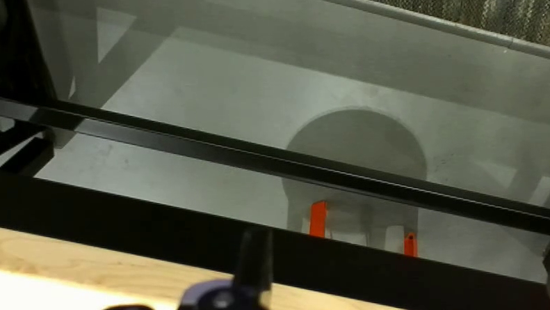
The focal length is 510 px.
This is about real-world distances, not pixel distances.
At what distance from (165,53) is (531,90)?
890 millimetres

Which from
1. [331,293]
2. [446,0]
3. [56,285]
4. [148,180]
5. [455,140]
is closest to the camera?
[56,285]

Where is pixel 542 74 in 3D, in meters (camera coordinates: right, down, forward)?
(0.624, -0.188, 1.161)

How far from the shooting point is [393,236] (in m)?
1.33

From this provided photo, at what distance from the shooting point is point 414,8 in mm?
1149

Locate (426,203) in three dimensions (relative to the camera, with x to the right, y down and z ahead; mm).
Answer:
(312, 100, 1024)

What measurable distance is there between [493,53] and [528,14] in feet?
0.35

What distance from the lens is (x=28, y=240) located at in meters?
0.32

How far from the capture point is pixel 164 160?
139.3 centimetres

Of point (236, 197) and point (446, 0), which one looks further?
point (236, 197)

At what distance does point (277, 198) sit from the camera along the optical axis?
1.39m

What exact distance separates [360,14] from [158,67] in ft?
1.70

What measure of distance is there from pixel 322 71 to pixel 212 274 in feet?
3.24

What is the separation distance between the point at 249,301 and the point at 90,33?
1326 mm

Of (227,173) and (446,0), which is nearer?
(446,0)

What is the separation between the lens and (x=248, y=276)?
0.13 metres

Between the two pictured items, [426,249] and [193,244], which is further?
[426,249]

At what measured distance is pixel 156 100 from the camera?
1364mm

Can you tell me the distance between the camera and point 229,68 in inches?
50.72

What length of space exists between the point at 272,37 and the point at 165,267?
98.7cm

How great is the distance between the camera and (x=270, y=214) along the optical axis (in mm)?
1414

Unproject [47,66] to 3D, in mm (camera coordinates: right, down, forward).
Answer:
(-552, -213, 1322)

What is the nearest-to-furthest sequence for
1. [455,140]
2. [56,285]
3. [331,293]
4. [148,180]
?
1. [56,285]
2. [331,293]
3. [455,140]
4. [148,180]
